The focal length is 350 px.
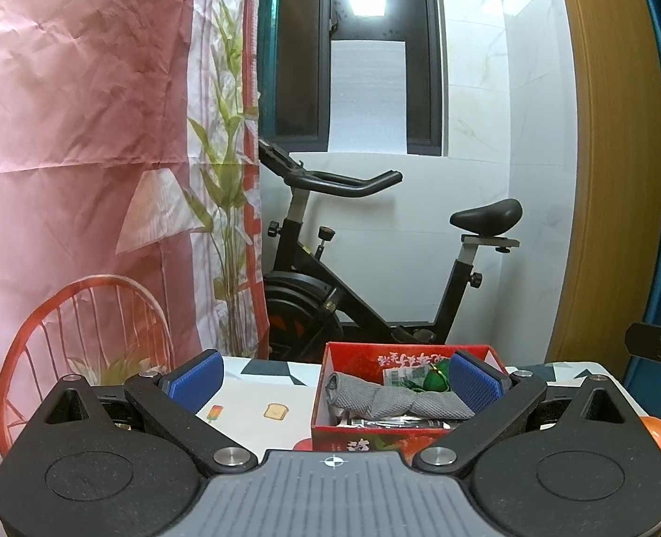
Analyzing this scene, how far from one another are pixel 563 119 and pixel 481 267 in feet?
2.429

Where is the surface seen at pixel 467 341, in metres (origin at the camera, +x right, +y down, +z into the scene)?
(0.615, 0.327, 1.468)

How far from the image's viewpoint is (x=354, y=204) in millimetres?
1368

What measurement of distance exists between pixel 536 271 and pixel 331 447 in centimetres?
93.7

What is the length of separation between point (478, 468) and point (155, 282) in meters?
0.578

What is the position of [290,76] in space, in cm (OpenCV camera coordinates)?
(-18.6, -88.7, 144.0)

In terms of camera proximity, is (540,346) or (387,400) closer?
(387,400)

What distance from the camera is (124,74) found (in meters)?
0.382

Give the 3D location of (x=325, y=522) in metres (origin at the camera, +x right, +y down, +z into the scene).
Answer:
(-0.001, 0.039, 0.044)

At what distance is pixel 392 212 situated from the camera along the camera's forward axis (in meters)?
1.355

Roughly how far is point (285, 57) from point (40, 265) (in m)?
1.508

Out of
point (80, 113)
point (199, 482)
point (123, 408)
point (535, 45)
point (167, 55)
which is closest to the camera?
point (199, 482)

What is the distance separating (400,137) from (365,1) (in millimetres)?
694

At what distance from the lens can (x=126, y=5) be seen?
0.332m

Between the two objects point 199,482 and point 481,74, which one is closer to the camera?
point 199,482

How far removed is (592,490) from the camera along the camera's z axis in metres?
0.039

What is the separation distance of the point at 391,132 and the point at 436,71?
0.350 m

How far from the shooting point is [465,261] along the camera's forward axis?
108.9cm

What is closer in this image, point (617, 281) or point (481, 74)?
point (617, 281)

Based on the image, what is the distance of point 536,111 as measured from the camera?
948 millimetres

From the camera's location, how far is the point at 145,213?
0.494 meters

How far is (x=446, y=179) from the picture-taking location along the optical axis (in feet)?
4.243

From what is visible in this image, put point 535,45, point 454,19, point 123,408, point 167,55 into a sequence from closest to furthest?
point 123,408
point 167,55
point 535,45
point 454,19
